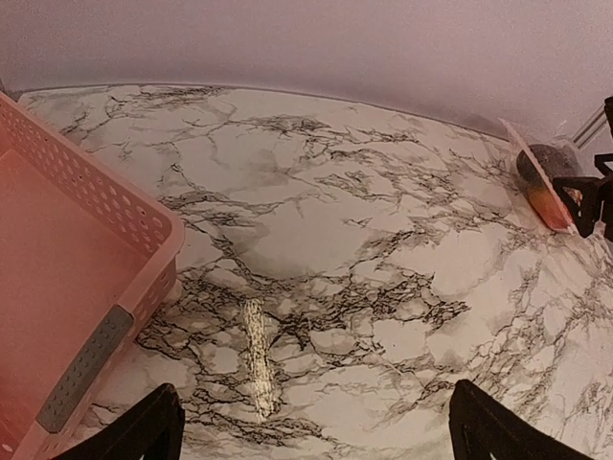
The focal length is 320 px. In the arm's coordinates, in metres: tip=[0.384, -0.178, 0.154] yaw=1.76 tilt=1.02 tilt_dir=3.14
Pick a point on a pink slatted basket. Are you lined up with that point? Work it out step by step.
Pink slatted basket: pixel (90, 246)
Where the gripper would land if lowered vertically: (257, 411)
Gap right in the image ≈ -0.156 m
Gap up in the image ≈ 0.113 m
Image right, in the arm's axes = (cos(yaw), sin(yaw)) = (cos(1.76), sin(1.76)) = (-0.188, 0.982)
Image up, in the arm's axes = (-sin(yaw), cos(yaw)) = (-0.982, -0.188)
Move = gap right × image right + gap up × image up = -0.156 × (-0.188, 0.982) + 0.113 × (-0.982, -0.188) = (-0.082, -0.174) m
Target = tip + move = (0.384, -0.178) + (-0.082, -0.174) = (0.302, -0.352) m
Length of the move = √((-0.082)² + (-0.174)²) = 0.192 m
Lined up (within 0.02 m)? 0.192 ≥ 0.02, so no
